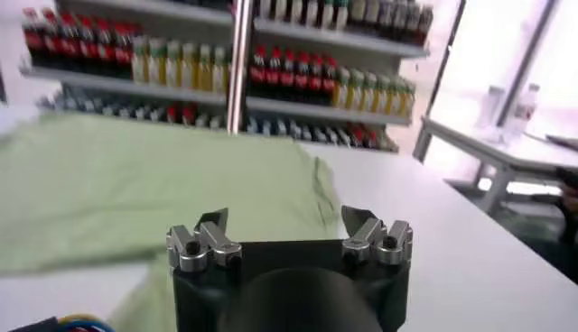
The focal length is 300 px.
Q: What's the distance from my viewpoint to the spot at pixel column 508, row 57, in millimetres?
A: 2121 millimetres
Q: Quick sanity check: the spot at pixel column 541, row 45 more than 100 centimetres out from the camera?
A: yes
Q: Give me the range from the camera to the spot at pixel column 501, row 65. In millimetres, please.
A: 2143 millimetres
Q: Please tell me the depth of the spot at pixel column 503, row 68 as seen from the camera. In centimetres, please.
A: 215.3 centimetres
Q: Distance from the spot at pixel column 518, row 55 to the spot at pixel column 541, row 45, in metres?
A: 0.136 metres
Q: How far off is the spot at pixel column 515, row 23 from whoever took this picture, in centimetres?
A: 201.8 centimetres
